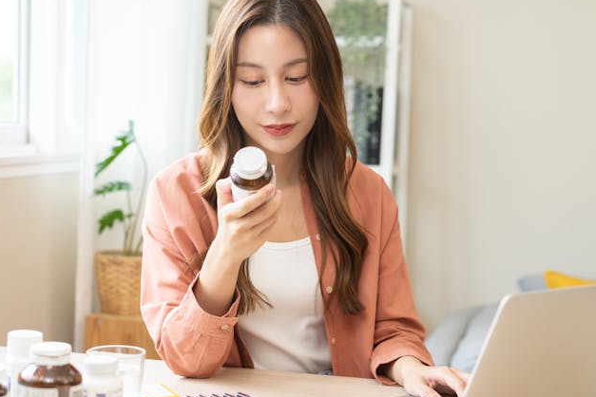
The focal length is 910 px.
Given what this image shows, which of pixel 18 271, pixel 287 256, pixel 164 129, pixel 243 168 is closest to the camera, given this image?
pixel 243 168

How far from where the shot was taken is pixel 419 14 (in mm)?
3336

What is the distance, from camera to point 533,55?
3260mm

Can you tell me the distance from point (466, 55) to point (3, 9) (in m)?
1.65

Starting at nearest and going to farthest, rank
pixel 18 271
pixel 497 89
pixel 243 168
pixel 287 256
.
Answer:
pixel 243 168 < pixel 287 256 < pixel 18 271 < pixel 497 89

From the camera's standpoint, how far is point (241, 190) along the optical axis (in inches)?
47.9

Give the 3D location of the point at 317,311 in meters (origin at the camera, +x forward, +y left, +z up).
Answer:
(1.64, -0.04, -0.20)

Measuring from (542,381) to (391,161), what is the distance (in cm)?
208

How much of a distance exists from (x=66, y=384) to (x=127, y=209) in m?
1.89

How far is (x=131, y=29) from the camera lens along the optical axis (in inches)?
108

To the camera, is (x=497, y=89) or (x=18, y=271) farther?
(x=497, y=89)

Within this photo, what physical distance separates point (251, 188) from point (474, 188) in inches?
87.9

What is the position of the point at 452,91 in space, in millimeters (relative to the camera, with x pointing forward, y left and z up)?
(3328, -566, 390)

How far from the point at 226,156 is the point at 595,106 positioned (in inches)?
79.6

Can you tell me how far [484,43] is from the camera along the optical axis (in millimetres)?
3293

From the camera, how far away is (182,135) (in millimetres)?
2861

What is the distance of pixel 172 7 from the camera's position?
283 centimetres

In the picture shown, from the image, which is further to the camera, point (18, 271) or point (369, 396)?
point (18, 271)

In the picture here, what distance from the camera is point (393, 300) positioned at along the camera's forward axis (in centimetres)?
167

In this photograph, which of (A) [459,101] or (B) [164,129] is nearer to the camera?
(B) [164,129]

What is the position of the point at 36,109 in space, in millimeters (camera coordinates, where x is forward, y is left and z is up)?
(2569, 739, 251)

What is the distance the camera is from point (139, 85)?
9.06 feet

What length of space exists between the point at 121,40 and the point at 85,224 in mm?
586
